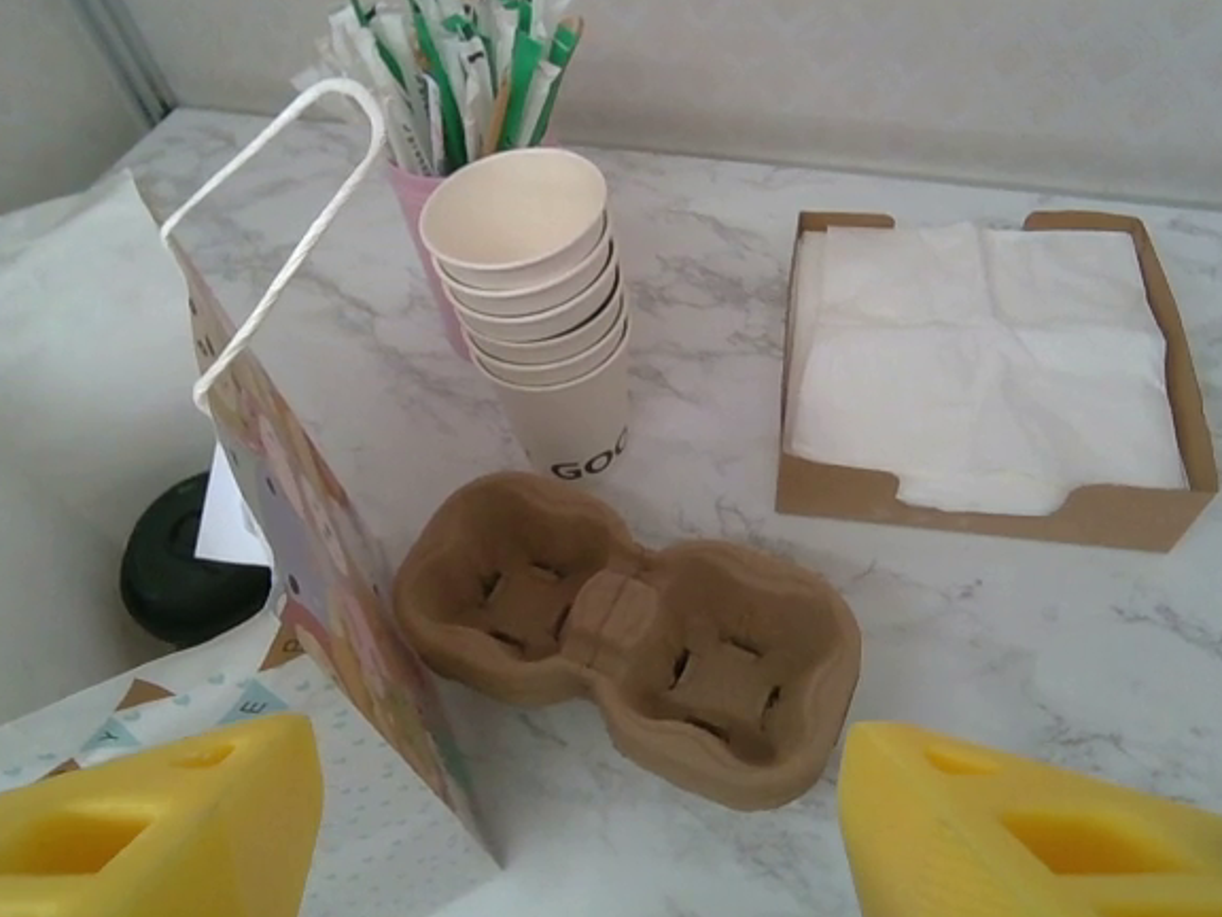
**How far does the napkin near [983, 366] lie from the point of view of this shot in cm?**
Around 47.1 centimeters.

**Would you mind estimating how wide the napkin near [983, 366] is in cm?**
Around 19.7 centimeters.

